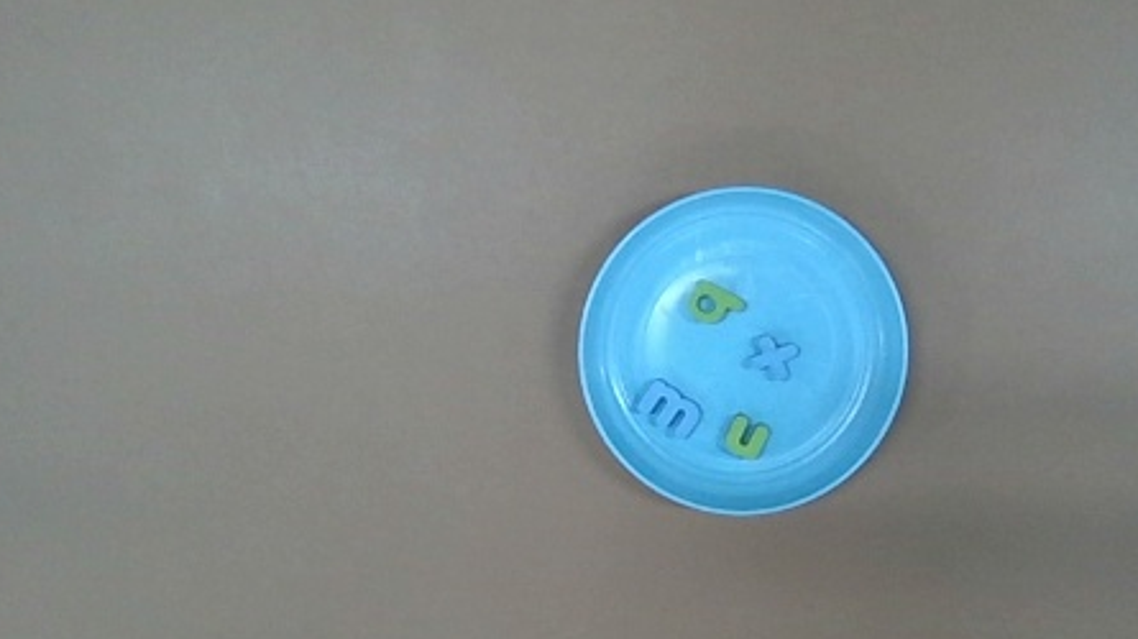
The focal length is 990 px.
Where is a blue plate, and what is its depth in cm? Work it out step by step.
Position in the image: (845, 415)
Edge pixels: (579, 351), (909, 351)
Size in the image = 909 - 579 = 330 px
Physical size ~ 20.0 cm
Depth = focal length * physical size / size in the image = 990 * 20.0 / 330 = 60.0 cm
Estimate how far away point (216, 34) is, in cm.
60.2
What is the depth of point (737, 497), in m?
0.615
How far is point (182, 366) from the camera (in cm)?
62.4
